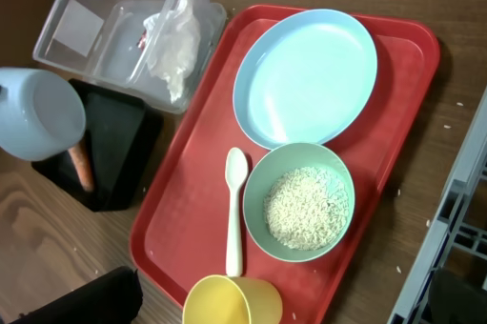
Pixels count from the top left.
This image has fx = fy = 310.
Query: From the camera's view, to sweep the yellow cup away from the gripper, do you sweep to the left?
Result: yes
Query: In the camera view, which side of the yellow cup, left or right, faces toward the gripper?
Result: right
